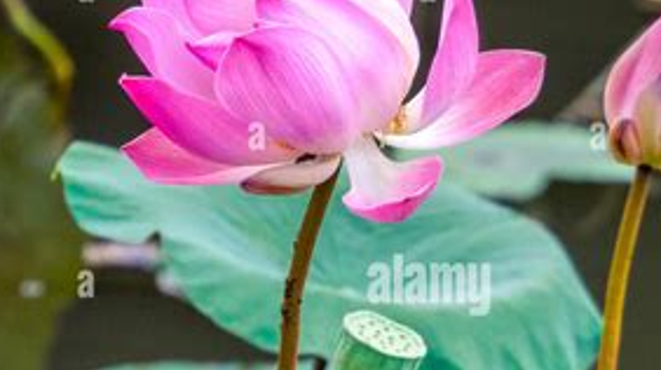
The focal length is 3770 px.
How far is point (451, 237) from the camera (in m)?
2.084
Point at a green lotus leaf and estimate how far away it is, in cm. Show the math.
Position in the image: (383, 265)
Edge pixels: (64, 186), (594, 340)
Size in pixels = √((594 − 64)² + (340 − 186)²) = 552 px
Physical size ≈ 29.9 cm
Distance from the camera = focal length × physical size ÷ size in pixels = 3770 × 29.9 ÷ 552 = 204.2 cm
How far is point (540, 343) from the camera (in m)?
2.032
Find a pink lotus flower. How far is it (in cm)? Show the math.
Position in the image: (310, 62)
Edge pixels: (113, 24), (540, 85)
Size in pixels = √((540 − 113)² + (85 − 24)²) = 431 px
Physical size ≈ 18.1 cm
Distance from the camera = focal length × physical size ÷ size in pixels = 3770 × 18.1 ÷ 431 = 158.3 cm
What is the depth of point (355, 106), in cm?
157.5
